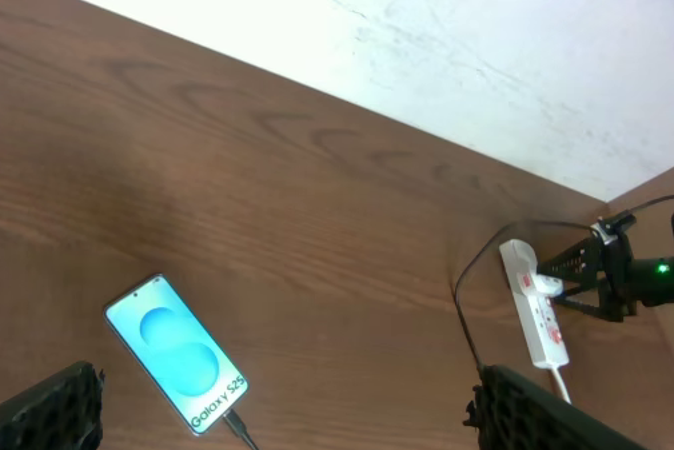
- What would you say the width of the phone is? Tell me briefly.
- 6.6 cm wide.
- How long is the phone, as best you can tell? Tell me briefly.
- Maybe 14.5 cm.
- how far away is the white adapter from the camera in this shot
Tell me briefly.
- Around 65.3 cm.
